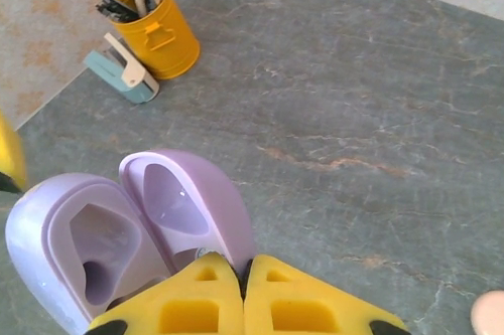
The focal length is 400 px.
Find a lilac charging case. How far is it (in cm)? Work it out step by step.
Position in the image: (92, 239)
Edges: (20, 276), (235, 188)
Apparent size = √((235 − 20)² + (276 − 188)²) = 232 px
Actual size ≈ 4.7 cm
Depth = focal length × actual size ÷ apparent size = 400 × 4.7 ÷ 232 = 8.1 cm
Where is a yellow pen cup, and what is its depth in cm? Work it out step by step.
Position in the image: (160, 38)
Edges: (135, 54), (187, 25)
Apparent size = √((187 − 135)² + (54 − 25)²) = 60 px
Actual size ≈ 8.4 cm
Depth = focal length × actual size ÷ apparent size = 400 × 8.4 ÷ 60 = 56.0 cm
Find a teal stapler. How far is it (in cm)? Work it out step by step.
Position in the image: (116, 65)
Edges: (112, 86), (136, 59)
Apparent size = √((136 − 112)² + (86 − 59)²) = 36 px
Actual size ≈ 5.3 cm
Depth = focal length × actual size ÷ apparent size = 400 × 5.3 ÷ 36 = 58.9 cm
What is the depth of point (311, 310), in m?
0.07
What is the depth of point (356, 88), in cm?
49.3
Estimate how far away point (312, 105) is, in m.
0.50
